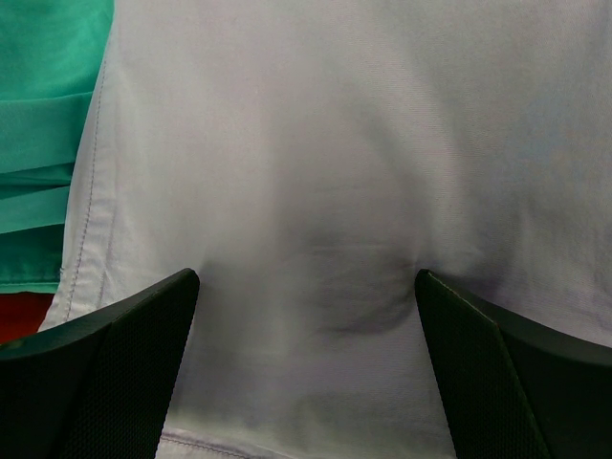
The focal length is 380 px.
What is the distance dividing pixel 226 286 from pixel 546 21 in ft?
0.51

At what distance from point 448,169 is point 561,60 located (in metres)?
0.05

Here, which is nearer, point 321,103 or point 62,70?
point 321,103

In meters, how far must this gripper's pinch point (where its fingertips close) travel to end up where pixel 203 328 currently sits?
0.05

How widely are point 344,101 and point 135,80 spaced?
10.0 cm

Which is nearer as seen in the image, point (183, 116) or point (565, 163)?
point (565, 163)

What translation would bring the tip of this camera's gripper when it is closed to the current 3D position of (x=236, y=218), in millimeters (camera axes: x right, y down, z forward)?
(-29, -22, 3)

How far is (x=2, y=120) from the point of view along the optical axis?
16.3 centimetres

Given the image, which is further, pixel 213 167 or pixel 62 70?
pixel 62 70

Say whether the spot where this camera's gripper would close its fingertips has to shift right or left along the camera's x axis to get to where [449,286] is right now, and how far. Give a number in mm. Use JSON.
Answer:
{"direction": "right", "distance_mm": 47}

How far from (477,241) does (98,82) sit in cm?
18.5

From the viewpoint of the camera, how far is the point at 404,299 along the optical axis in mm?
139

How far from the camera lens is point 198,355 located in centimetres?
15.6

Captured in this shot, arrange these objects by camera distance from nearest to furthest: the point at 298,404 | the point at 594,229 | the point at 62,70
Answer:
the point at 594,229 → the point at 298,404 → the point at 62,70

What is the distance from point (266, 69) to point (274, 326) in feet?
0.35

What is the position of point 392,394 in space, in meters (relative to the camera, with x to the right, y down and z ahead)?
(0.030, 0.059, 0.136)

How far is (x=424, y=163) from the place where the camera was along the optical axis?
137 mm

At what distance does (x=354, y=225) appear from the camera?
0.14 m

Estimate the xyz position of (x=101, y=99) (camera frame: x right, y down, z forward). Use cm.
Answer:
(-10.0, -6.3, 17.7)

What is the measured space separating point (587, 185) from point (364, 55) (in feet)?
0.30

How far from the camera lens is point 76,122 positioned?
18.5 centimetres

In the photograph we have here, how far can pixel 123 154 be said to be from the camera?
16.7 centimetres

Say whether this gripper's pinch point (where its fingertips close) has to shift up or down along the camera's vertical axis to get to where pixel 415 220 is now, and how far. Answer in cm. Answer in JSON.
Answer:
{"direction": "up", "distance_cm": 2.1}

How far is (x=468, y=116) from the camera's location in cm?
13.7

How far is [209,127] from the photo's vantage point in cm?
16.1

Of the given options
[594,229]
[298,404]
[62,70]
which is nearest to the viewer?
[594,229]

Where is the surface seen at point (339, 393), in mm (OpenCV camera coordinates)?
(11, 61, 141)
